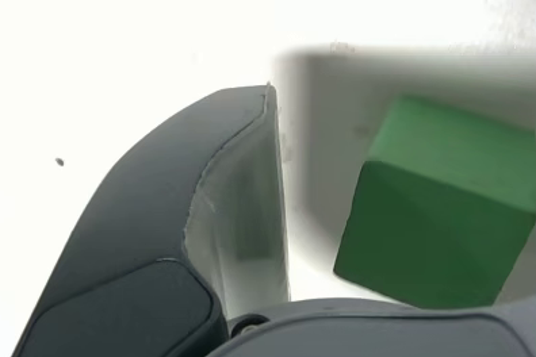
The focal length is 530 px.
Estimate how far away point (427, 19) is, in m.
0.142
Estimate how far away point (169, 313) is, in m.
0.068
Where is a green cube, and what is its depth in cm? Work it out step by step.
Location: (441, 221)
Edges: (358, 182), (527, 236)
Size in pixels = √((527 − 358)² + (236 − 182)²) = 177 px
Real size ≈ 4.0 cm
Depth = focal length × real size / size in pixels = 530 × 4.0 / 177 = 12.0 cm
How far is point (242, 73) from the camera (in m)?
0.173
